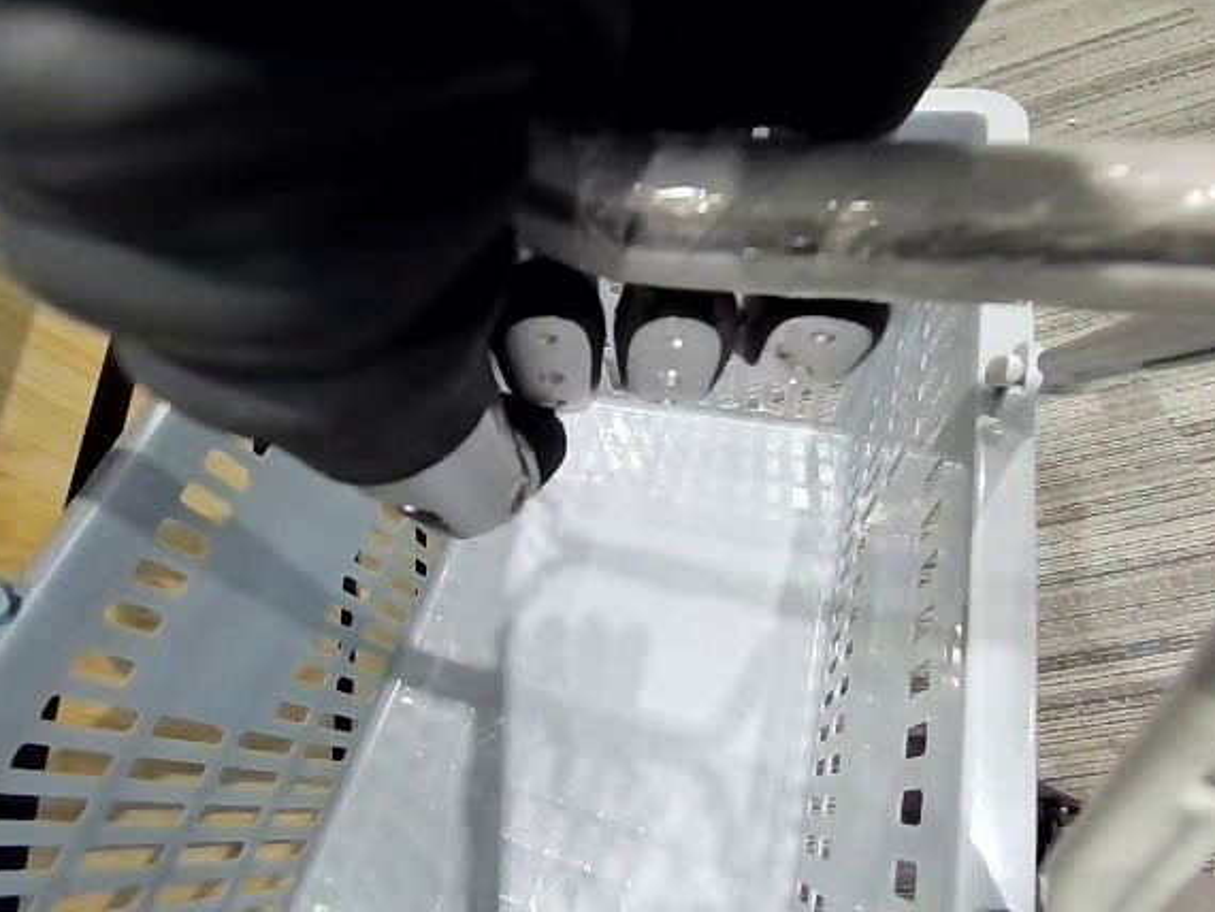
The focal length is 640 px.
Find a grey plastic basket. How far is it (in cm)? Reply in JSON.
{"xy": [730, 678], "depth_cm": 31.7}
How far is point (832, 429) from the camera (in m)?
0.36
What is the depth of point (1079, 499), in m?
0.58
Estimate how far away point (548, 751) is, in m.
0.32
